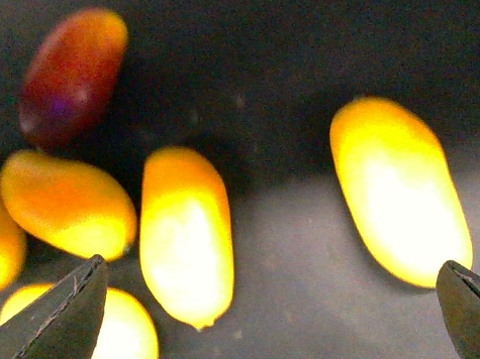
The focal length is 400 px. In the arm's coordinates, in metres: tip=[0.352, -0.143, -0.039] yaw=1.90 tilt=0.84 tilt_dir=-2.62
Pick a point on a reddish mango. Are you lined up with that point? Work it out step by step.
Reddish mango: pixel (72, 61)
Where the gripper would land if lowered vertically: (303, 293)
Error right in the picture ~ -0.162 m
Error up in the picture ~ 0.166 m
Picture right, in the arm's axes = (cos(yaw), sin(yaw)) = (cos(1.90), sin(1.90)) = (-0.323, 0.946)
Picture up, in the arm's axes = (-sin(yaw), cos(yaw)) = (-0.946, -0.323)
Move = error right * picture right + error up * picture up = -0.162 * (-0.323, 0.946) + 0.166 * (-0.946, -0.323) = (-0.105, -0.207) m
Goal = tip + move = (0.352, -0.143) + (-0.105, -0.207) = (0.247, -0.350) m
Length of the move = sqrt((-0.105)**2 + (-0.207)**2) = 0.232 m
Lined up (within 0.02 m)? 0.232 >= 0.02, so no
